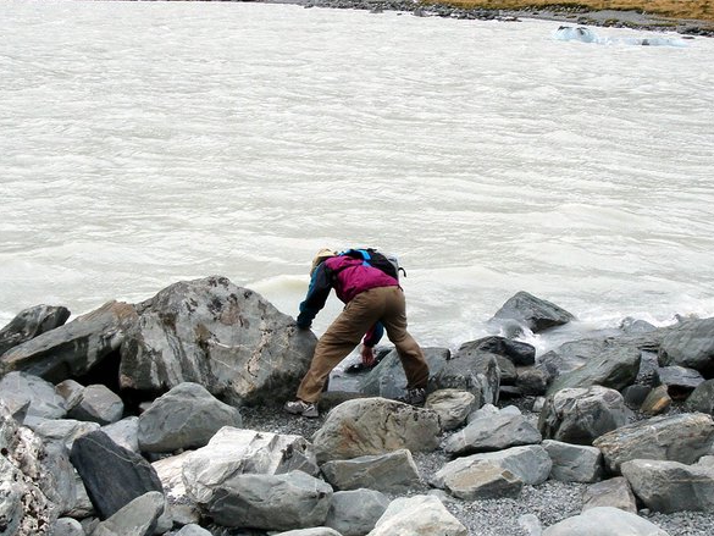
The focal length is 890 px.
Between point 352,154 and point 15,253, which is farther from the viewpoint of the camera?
point 352,154

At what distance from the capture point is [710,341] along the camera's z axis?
9.47 metres

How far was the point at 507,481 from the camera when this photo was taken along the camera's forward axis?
625 centimetres

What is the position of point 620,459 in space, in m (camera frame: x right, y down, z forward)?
(2.00, 1.46, 6.67)

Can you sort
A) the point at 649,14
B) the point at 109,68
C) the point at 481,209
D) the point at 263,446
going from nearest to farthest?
the point at 263,446 < the point at 481,209 < the point at 109,68 < the point at 649,14

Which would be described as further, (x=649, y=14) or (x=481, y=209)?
(x=649, y=14)

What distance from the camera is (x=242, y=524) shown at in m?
5.77

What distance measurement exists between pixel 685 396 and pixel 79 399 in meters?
5.89

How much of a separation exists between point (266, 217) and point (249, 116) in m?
11.2

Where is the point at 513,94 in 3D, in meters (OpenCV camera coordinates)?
(5.53, -6.13, 31.73)

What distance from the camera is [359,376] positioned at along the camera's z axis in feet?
31.4

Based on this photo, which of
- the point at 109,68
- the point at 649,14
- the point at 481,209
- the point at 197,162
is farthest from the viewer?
the point at 649,14

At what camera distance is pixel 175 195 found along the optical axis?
17464 millimetres

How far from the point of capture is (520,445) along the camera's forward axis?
7129 mm

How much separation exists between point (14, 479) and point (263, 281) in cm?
788

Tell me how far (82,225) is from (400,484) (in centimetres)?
1056

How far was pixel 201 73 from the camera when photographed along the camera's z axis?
117 feet

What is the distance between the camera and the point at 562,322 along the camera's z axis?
11.4m

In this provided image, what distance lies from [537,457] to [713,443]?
1557mm

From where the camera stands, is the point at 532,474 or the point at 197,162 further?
the point at 197,162

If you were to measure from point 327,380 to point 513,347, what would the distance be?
7.62 feet

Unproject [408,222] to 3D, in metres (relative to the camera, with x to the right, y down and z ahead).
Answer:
(0.92, -0.80, 15.97)

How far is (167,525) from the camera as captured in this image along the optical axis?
18.8ft
